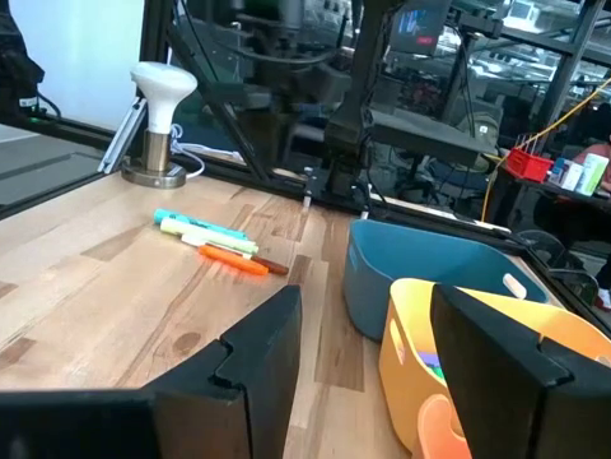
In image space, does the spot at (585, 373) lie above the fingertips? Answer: no
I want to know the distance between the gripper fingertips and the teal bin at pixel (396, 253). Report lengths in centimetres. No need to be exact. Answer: 41 cm
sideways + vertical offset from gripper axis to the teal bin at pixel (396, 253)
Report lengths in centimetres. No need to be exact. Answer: 7 cm to the right, then 15 cm down
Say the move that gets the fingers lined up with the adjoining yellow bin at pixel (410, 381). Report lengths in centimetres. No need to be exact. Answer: 5 cm to the right, then 14 cm down
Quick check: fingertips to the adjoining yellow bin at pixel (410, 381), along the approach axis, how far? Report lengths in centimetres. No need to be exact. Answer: 13 cm
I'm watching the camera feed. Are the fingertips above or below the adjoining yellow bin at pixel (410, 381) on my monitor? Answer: above
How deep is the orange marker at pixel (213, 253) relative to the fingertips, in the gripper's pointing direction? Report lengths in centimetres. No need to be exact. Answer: 34 cm
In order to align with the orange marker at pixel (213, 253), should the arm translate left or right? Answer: left
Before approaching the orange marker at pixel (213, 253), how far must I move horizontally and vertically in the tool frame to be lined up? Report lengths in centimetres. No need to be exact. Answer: 14 cm to the left, then 14 cm down
